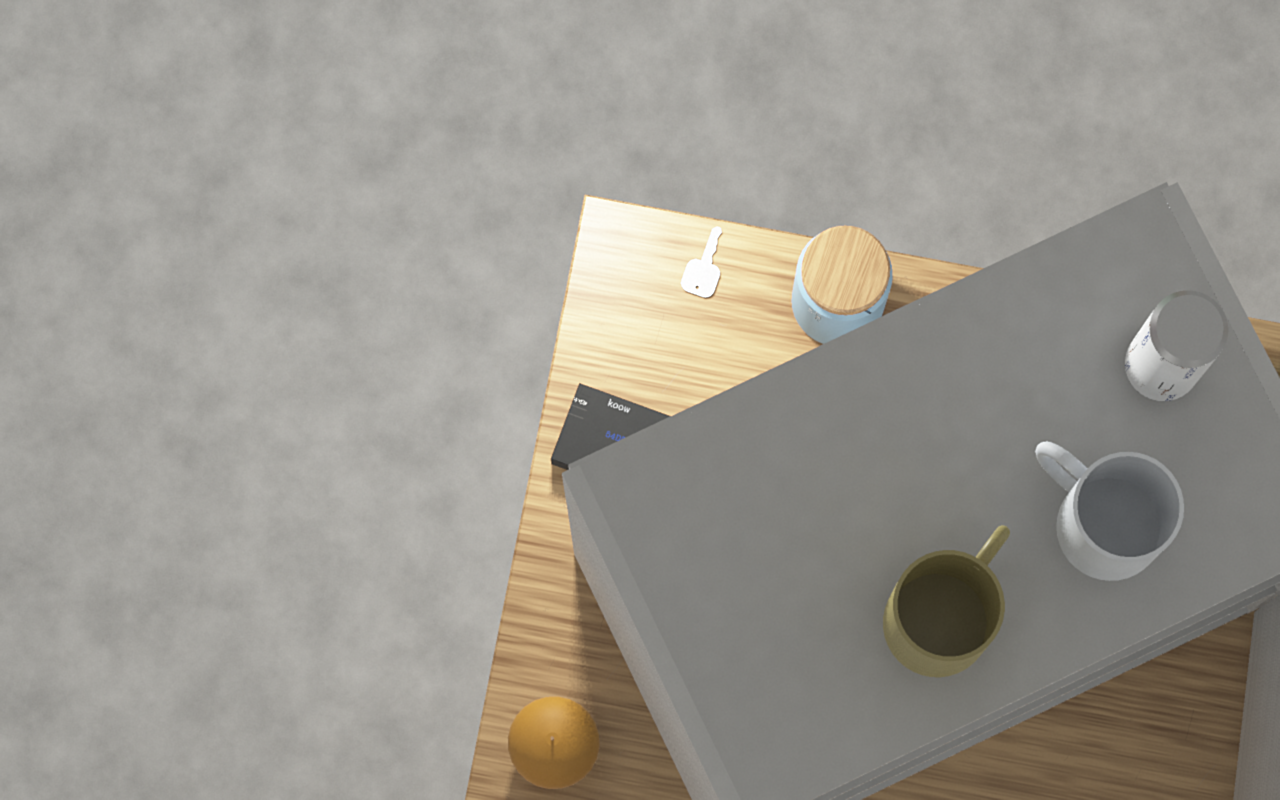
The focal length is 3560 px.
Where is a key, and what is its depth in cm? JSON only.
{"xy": [703, 270], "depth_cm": 295.5}
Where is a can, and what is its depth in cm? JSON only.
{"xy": [1176, 345], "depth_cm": 238.6}
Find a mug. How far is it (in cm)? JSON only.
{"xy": [1114, 511], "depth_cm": 249.8}
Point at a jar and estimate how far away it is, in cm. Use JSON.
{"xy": [840, 282], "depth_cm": 282.4}
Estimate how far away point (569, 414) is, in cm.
290.8
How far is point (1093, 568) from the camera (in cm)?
245.9
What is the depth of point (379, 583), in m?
3.755
